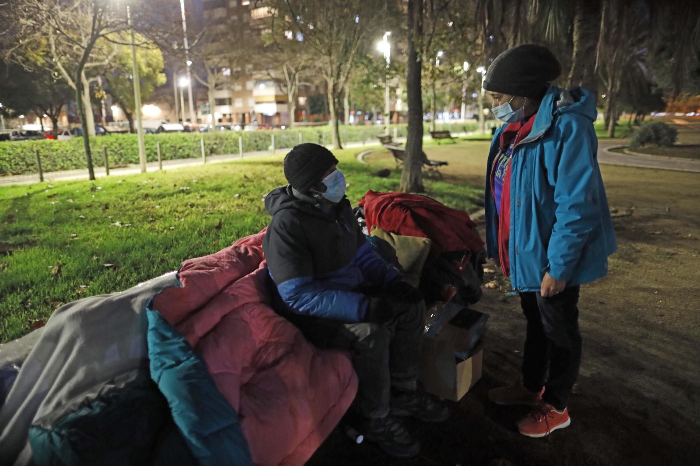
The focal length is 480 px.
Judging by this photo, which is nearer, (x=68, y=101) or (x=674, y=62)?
(x=674, y=62)

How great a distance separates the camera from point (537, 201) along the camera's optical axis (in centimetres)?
245

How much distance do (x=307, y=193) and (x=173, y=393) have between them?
1299 millimetres

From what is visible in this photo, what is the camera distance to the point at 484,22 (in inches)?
279

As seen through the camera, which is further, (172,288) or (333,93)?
(333,93)

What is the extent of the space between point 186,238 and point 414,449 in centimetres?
469

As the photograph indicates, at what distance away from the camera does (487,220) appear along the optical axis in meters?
3.06

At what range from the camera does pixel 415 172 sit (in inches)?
396

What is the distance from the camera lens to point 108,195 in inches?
377

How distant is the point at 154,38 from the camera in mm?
14438

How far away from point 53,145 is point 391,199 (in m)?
15.3

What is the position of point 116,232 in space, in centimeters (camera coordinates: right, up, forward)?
(-323, 0, 660)

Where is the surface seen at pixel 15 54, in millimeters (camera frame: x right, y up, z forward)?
(-11335, 6068, 16219)

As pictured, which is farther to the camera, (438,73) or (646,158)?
(646,158)

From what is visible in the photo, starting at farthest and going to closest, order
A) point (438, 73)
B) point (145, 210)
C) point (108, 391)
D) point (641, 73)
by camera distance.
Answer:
point (641, 73) > point (438, 73) > point (145, 210) > point (108, 391)

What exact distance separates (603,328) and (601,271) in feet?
6.56

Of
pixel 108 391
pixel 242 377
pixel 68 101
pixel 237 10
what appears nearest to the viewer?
pixel 108 391

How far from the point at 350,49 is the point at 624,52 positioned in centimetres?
1178

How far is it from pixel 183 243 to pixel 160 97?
2804 inches

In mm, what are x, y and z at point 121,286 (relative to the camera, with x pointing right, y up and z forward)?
(-2215, -523, 4637)

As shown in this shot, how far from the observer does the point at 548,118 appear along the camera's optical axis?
92.5 inches

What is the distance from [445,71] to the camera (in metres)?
11.1

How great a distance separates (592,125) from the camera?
2.38 metres
